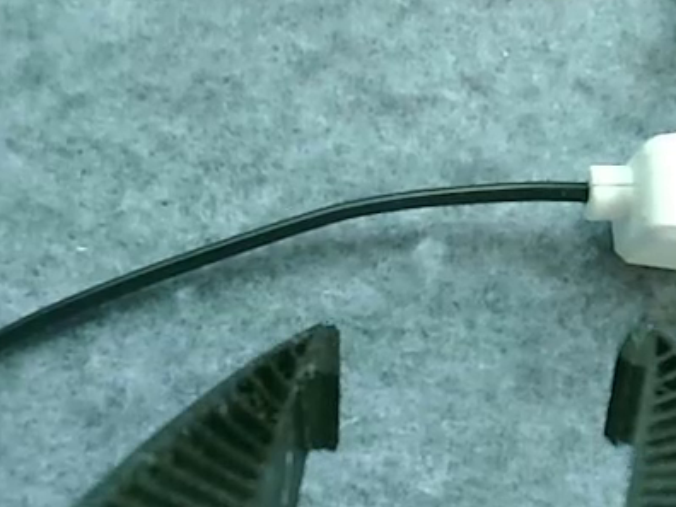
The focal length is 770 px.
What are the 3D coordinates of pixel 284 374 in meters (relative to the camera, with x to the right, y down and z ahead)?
(-0.007, 0.016, 0.106)

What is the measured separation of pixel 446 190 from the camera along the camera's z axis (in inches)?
5.63

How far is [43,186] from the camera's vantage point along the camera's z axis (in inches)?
6.08

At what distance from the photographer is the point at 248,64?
0.158m

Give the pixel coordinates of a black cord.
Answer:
(226, 248)

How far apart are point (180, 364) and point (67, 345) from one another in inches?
0.83

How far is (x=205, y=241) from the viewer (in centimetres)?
15.2

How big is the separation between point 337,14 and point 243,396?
90 millimetres

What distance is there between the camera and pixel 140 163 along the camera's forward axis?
0.508 ft

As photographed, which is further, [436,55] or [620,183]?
[436,55]

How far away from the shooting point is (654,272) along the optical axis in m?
0.149

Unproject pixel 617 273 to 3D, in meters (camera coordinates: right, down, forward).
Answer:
(0.055, 0.004, 0.149)

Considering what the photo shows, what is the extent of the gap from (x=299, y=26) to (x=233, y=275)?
53 millimetres

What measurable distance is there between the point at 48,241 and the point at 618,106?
117 mm

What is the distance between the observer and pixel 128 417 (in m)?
0.147

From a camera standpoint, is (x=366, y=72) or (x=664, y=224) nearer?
(x=664, y=224)

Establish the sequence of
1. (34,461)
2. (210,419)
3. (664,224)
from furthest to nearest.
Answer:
(34,461), (664,224), (210,419)

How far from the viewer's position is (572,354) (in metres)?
0.147
